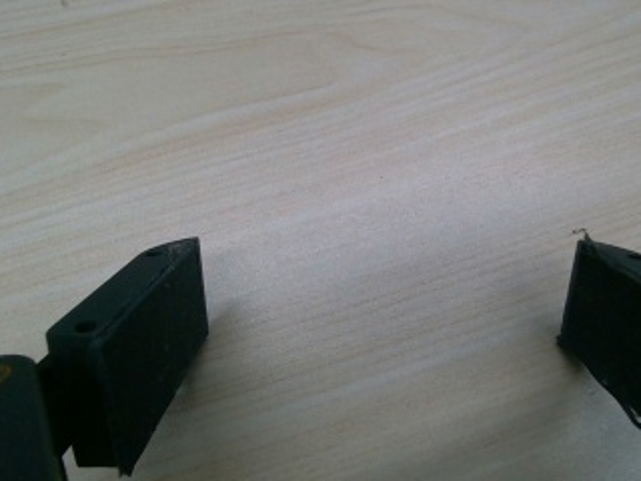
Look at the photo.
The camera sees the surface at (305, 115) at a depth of 0.136 m.
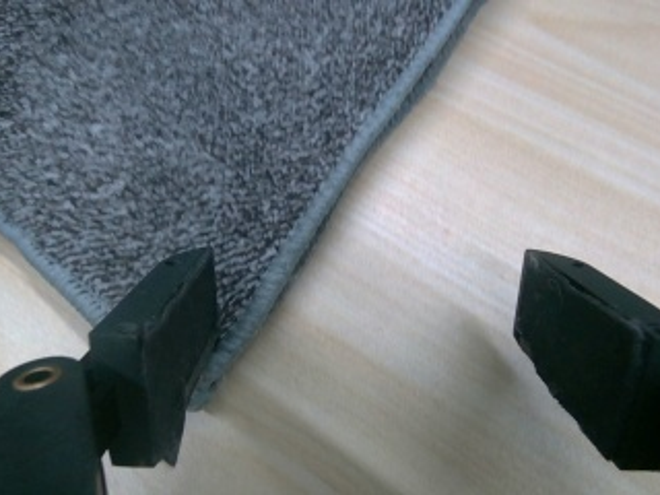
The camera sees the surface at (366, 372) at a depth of 0.108 m.
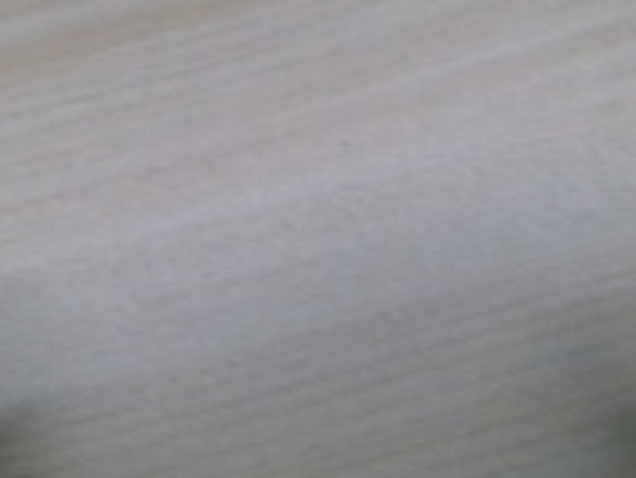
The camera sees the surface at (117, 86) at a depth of 0.130 m.
